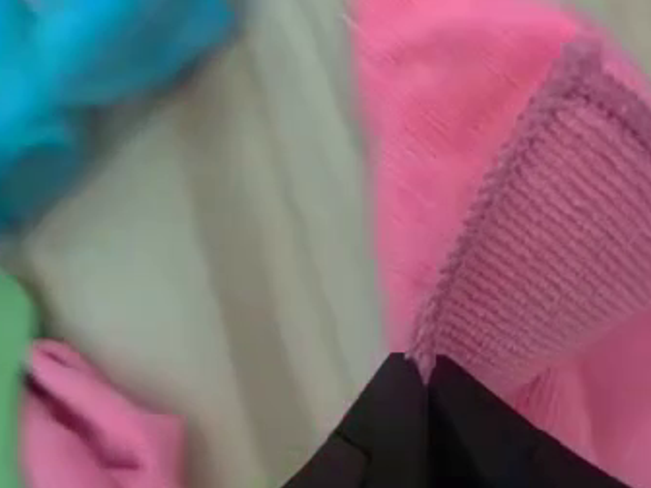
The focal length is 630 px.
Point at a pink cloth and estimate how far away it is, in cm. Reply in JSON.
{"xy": [99, 448], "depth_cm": 25.9}
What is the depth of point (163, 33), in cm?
27.2
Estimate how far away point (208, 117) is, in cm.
30.1
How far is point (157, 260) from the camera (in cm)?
30.1
